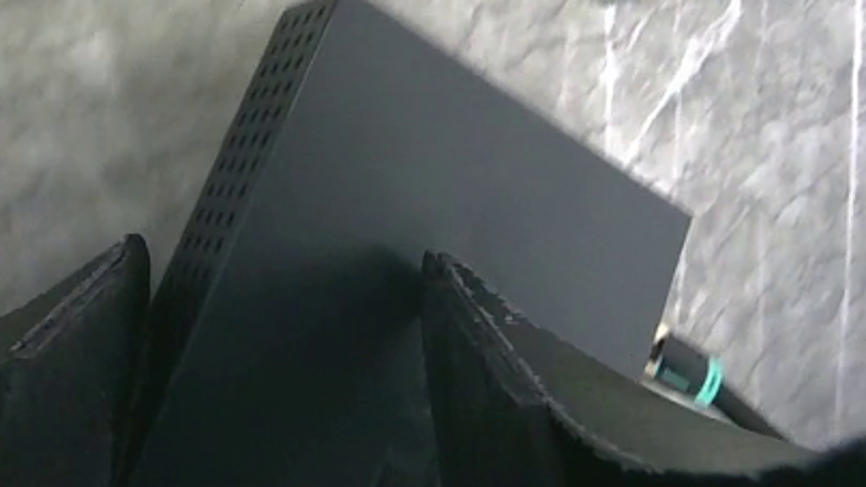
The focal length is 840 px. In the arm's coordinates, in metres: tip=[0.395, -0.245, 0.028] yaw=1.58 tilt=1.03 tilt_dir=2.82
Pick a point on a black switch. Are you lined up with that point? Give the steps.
Black switch: pixel (425, 183)
Where the gripper would land if lowered vertically: (280, 266)
Gap right in the image ≈ 0.024 m
Gap up in the image ≈ 0.015 m
Image right, in the arm's axes = (cos(yaw), sin(yaw)) = (cos(1.58), sin(1.58)) = (-0.009, 1.000)
Image up, in the arm's axes = (-sin(yaw), cos(yaw)) = (-1.000, -0.009)
Move = gap right × image right + gap up × image up = 0.024 × (-0.009, 1.000) + 0.015 × (-1.000, -0.009) = (-0.015, 0.024) m
Target = tip + move = (0.395, -0.245) + (-0.015, 0.024) = (0.380, -0.221) m
Distance to move = √((-0.015)² + 0.024²) = 0.028 m
Lined up (within 0.02 m)? 0.028 ≥ 0.02, so no
